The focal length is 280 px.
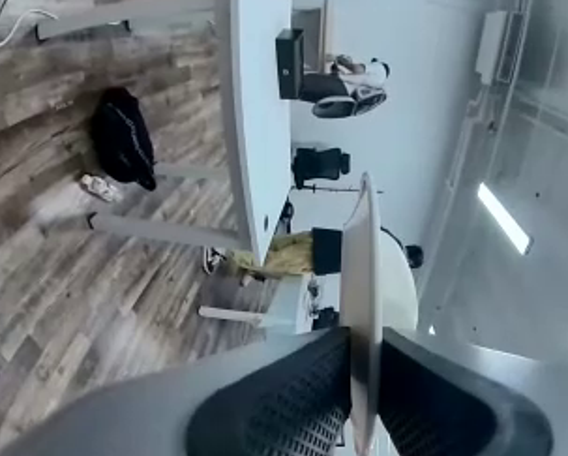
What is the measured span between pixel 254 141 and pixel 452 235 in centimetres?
461.2

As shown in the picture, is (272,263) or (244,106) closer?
(244,106)

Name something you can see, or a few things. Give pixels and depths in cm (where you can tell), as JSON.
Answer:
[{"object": "table", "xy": [252, 87], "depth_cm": 74.1}, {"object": "plate", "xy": [360, 276]}]

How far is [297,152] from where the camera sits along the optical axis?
12.845 feet

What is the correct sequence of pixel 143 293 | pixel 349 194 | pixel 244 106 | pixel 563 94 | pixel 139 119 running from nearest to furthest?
pixel 244 106 < pixel 139 119 < pixel 143 293 < pixel 563 94 < pixel 349 194

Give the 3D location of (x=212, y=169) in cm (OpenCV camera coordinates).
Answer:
(-38.7, -30.3, 152.7)

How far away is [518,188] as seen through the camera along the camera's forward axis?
10.100ft

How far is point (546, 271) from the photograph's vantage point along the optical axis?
2541mm

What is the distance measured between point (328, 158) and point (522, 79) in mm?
2979

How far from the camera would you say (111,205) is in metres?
1.27

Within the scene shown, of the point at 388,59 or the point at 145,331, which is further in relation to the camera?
the point at 388,59

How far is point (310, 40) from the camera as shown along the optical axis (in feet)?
11.17

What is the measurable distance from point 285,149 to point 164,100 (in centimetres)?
81.2

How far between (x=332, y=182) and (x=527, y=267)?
3.30 m

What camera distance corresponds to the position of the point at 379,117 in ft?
12.55

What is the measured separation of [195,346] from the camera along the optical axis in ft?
7.04

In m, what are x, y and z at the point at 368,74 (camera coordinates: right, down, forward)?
(0.785, -1.535, 2.467)

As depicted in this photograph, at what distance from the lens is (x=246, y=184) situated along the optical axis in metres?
0.83
